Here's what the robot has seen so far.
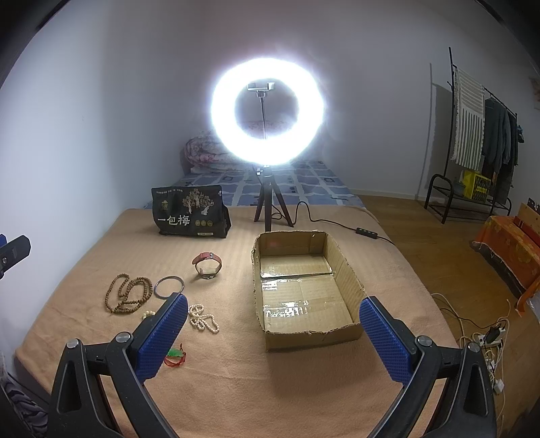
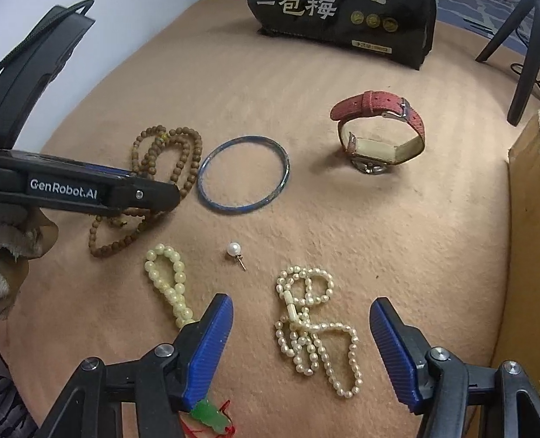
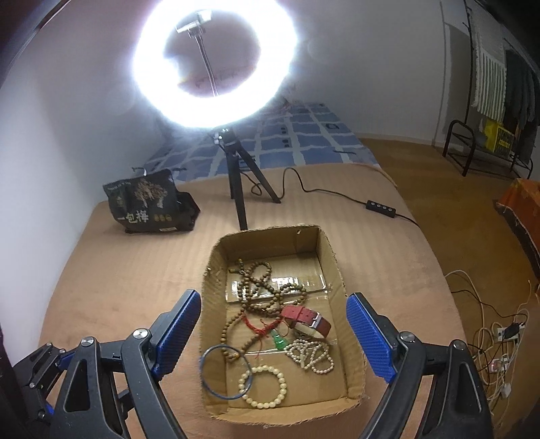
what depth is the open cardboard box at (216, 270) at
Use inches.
~12.0 inches
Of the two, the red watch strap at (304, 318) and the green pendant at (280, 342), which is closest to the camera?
The red watch strap
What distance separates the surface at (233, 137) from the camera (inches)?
~13.6 inches
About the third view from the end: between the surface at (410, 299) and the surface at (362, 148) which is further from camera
The surface at (362, 148)
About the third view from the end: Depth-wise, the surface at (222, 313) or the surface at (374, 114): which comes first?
The surface at (222, 313)
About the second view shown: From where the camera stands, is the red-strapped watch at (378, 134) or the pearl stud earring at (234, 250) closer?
The pearl stud earring
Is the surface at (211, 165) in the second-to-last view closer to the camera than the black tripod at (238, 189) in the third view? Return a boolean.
True
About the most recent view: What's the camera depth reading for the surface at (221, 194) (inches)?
~20.7 inches
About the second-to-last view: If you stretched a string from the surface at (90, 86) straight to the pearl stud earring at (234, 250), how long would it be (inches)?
~18.0 inches
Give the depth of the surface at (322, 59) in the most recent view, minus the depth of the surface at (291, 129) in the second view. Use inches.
34.2 inches
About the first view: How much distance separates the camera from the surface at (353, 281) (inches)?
~13.7 inches
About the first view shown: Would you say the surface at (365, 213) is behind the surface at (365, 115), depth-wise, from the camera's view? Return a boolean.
False
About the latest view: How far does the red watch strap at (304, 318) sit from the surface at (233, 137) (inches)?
~12.5 inches
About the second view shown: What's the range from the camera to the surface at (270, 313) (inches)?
~5.8 inches
